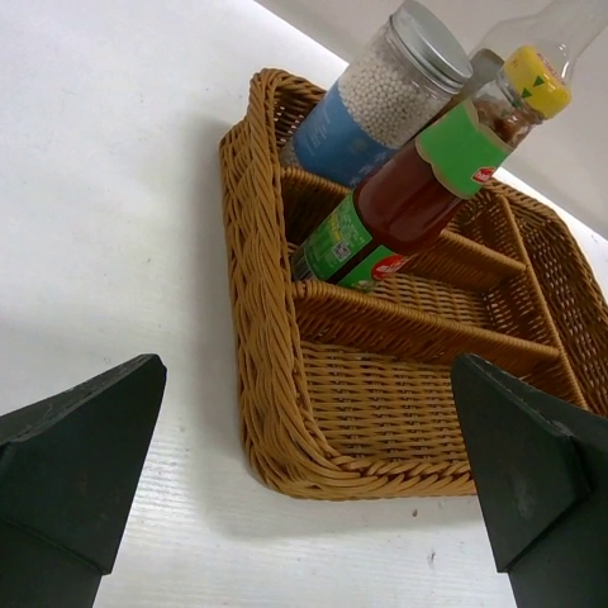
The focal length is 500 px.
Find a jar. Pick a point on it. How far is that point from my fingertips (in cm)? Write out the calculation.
Where the fingertips would meet: pixel (305, 366), depth ≈ 14.9 cm
Jar: pixel (413, 63), depth ≈ 26.7 cm
Ahead = object depth - fingertip depth = 26.7 - 14.9 = 11.8 cm
Right of the fingertips ≈ 5.5 cm
Down from the fingertips ≈ -15.1 cm
Straight-line distance = √(ahead² + right² + down²) = √(11.8² + 5.5² + (-15.1)²) = 19.9 cm
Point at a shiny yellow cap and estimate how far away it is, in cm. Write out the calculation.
Pixel: (526, 69)
Edge pixels: (512, 55), (560, 109)
Size in the image = √((560 - 512)² + (109 - 55)²) = 72 px
Real size ≈ 3.1 cm
Distance from the camera = focal length × real size / size in the image = 500 × 3.1 / 72 = 21.5 cm
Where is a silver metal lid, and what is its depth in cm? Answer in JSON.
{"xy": [427, 41], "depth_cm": 26.4}
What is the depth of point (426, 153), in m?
0.24
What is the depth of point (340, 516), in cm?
27.9
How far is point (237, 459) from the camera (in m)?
0.26
